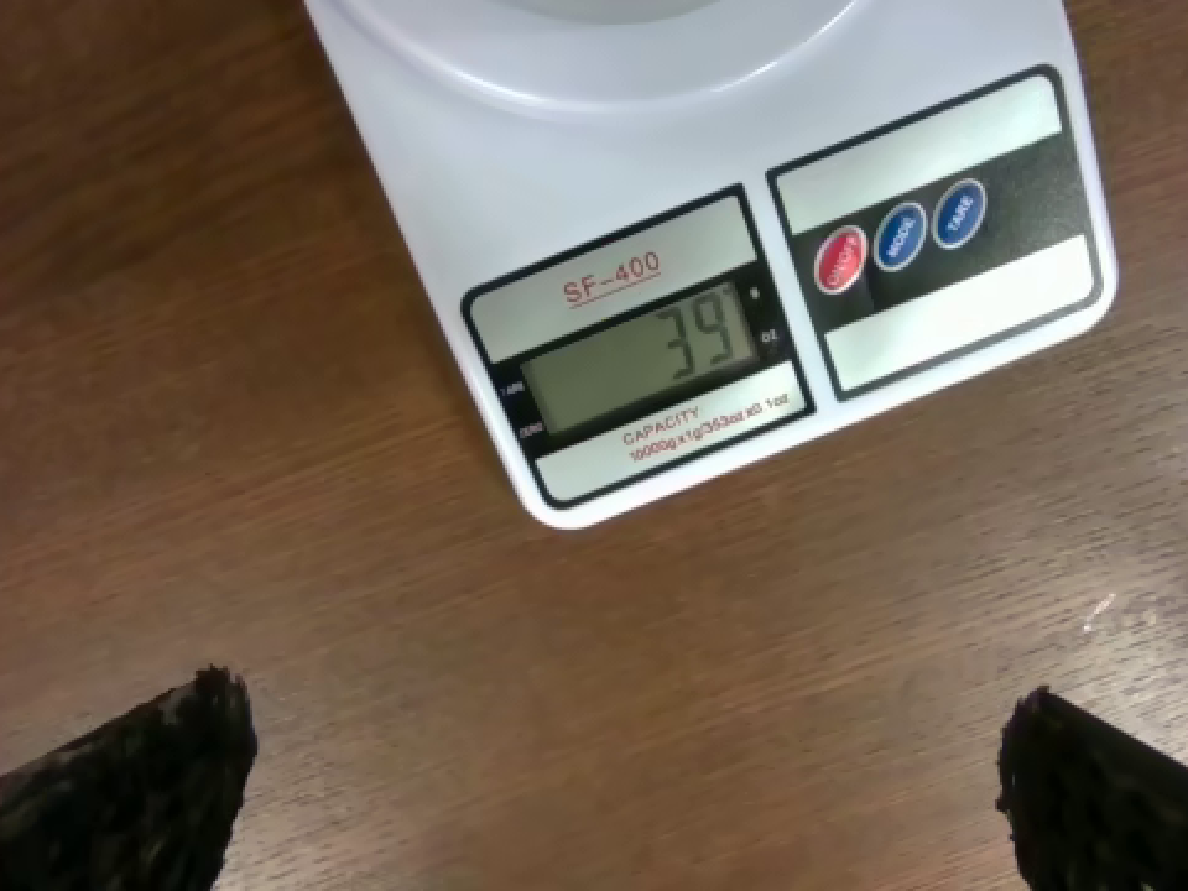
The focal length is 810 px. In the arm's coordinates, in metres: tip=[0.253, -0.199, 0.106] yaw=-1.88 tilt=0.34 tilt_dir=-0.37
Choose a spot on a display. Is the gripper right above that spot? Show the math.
Display: pixel (642, 374)
Spot straight below the gripper: (628, 525)
Gap right in the image ~ 0.002 m
Gap up in the image ~ 0.040 m
Image right, in the arm's axes = (cos(yaw), sin(yaw)) = (cos(-1.88), sin(-1.88)) = (-0.304, -0.953)
Image up, in the arm's axes = (-sin(yaw), cos(yaw)) = (0.953, -0.304)
Move = gap right * image right + gap up * image up = 0.002 * (-0.304, -0.953) + 0.040 * (0.953, -0.304) = (0.038, -0.014) m
Target = tip + move = (0.253, -0.199) + (0.038, -0.014) = (0.291, -0.213) m
Distance to move = sqrt(0.038**2 + (-0.014)**2) = 0.040 m
Lined up (within 0.02 m)? 0.040 >= 0.02, so no
